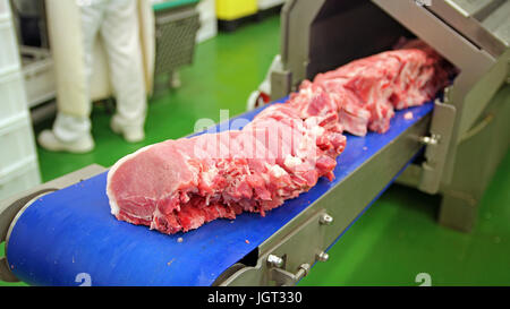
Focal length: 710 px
Please tell me the depth of the white shoe at [65, 146] as seen from the camera. Measure in cm. Format: JSON -> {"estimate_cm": 340}
